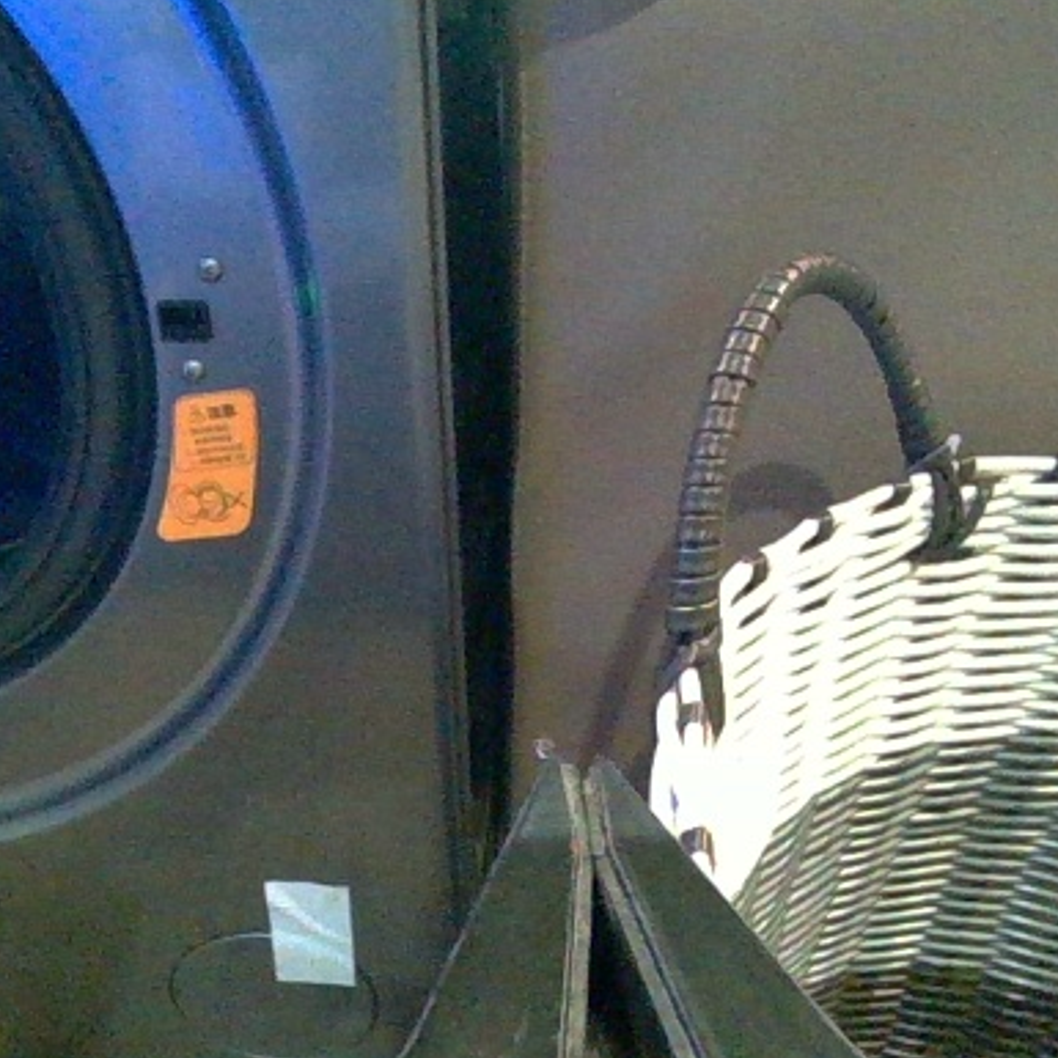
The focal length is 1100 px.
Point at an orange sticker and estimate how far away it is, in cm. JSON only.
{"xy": [212, 487], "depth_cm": 42.0}
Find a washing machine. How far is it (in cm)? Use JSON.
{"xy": [59, 155], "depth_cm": 36.1}
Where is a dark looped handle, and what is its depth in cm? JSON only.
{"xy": [693, 608], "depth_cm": 26.2}
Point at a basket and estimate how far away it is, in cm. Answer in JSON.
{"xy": [998, 735], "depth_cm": 43.3}
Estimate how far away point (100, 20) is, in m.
0.332
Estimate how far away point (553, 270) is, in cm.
38.3
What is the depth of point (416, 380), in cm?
38.5
